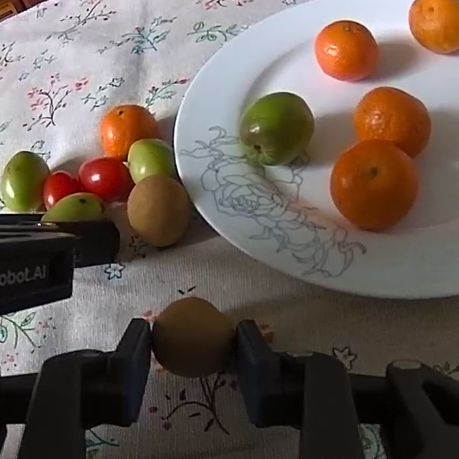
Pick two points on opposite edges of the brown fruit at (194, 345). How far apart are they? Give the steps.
Real size ≈ 2.3 cm
Edge pixels: (194, 297), (194, 377)
Size in the image = 377 - 297 = 80 px
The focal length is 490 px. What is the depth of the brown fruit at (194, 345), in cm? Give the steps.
Distance from the camera = focal length * real size / size in the image = 490 * 2.3 / 80 = 14.1 cm
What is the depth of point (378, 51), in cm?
24.3
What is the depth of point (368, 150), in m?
0.17
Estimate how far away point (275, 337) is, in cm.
17.0
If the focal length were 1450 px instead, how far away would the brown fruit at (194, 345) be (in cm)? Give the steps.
Distance from the camera = focal length * real size / size in the image = 1450 * 2.3 / 80 = 41.7 cm
